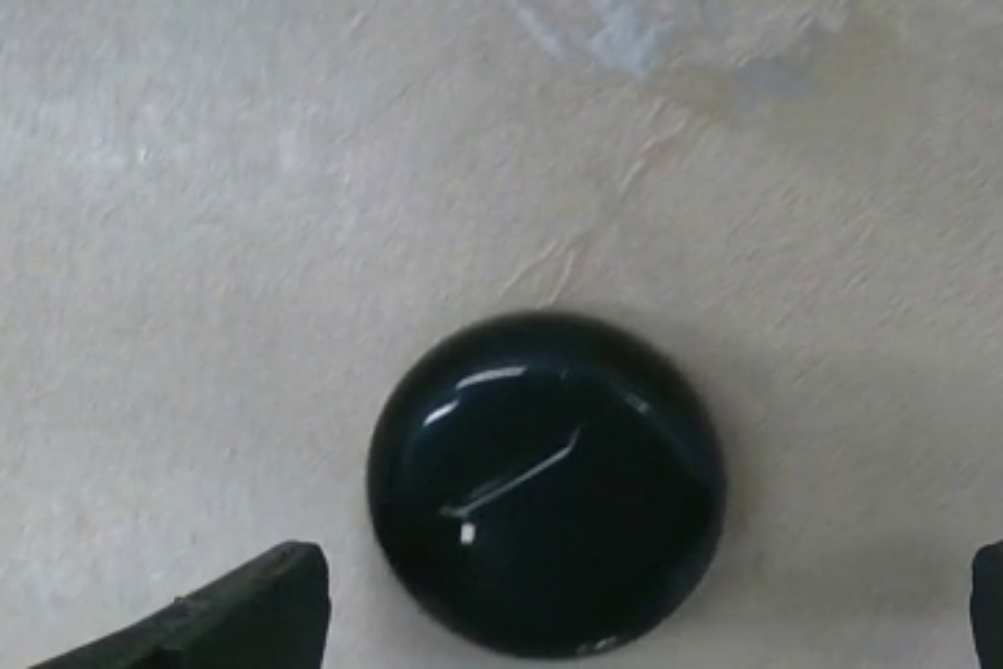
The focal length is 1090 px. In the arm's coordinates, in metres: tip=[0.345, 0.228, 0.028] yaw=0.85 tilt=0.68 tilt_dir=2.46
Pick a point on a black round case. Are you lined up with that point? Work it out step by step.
Black round case: pixel (545, 485)
Spot straight below the gripper: (648, 566)
Gap right in the picture ≈ -0.013 m
Gap up in the picture ≈ 0.012 m
Picture right, in the arm's axes = (cos(yaw), sin(yaw)) = (cos(0.85), sin(0.85)) = (0.660, 0.751)
Picture up, in the arm's axes = (-sin(yaw), cos(yaw)) = (-0.751, 0.660)
Move = gap right × picture right + gap up × picture up = -0.013 × (0.660, 0.751) + 0.012 × (-0.751, 0.660) = (-0.018, -0.002) m
Target = tip + move = (0.345, 0.228) + (-0.018, -0.002) = (0.327, 0.226) m
Length of the move = √((-0.018)² + (-0.002)²) = 0.018 m
Lined up (within 0.02 m)? 0.018 < 0.02, so yes
